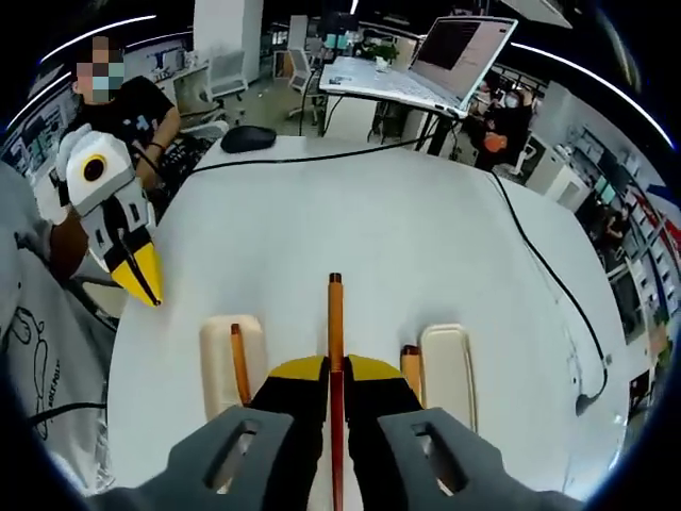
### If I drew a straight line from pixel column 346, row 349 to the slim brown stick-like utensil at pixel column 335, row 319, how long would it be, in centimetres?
5.5

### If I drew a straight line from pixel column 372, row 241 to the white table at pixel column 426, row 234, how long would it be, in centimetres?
7.3

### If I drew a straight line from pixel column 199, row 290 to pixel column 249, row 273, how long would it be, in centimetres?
5.3

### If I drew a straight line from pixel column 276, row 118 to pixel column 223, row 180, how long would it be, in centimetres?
241.6

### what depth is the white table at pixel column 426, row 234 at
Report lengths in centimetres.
26.0

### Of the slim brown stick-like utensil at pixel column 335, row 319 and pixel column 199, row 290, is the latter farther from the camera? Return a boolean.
True

